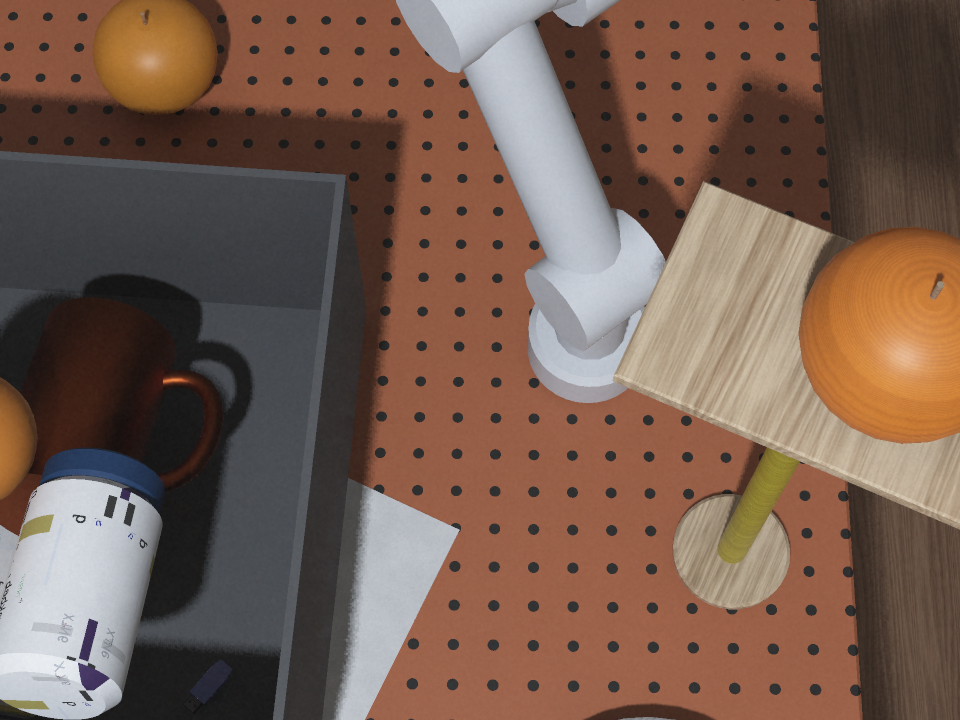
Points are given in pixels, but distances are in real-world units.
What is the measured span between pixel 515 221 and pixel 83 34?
0.295 metres

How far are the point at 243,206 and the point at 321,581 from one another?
19.4 centimetres

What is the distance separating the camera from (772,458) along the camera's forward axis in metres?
0.783

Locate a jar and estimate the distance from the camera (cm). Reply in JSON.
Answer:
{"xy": [79, 584], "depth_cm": 76.8}

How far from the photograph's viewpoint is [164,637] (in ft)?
3.078

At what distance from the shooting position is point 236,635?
3.079 ft

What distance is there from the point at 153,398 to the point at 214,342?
99mm

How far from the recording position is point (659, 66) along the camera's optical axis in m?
1.069

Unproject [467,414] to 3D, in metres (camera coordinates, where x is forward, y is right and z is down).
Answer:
(0.988, -0.007, 0.031)

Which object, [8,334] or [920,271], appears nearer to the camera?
[920,271]

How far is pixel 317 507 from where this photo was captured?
2.728 feet

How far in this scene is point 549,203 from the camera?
33.58 inches

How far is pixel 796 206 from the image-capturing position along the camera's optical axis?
1035 mm

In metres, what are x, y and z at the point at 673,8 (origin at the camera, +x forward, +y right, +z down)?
(1.083, 0.121, -0.219)

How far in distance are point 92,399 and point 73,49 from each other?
0.295 m

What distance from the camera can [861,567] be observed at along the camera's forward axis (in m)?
1.670

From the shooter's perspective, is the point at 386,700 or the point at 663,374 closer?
the point at 663,374
